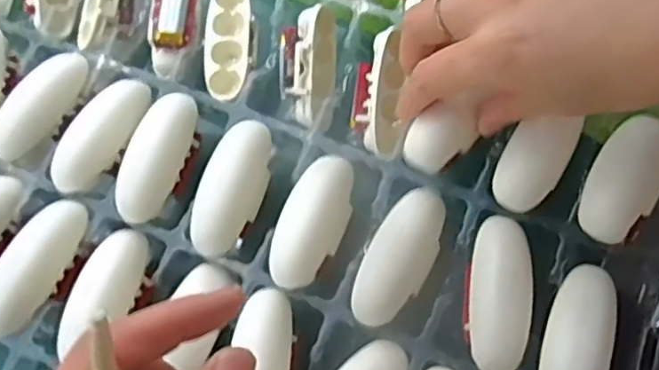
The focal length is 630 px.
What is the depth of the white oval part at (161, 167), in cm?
31.3
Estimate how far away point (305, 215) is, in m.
0.292
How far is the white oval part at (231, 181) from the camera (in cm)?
30.6
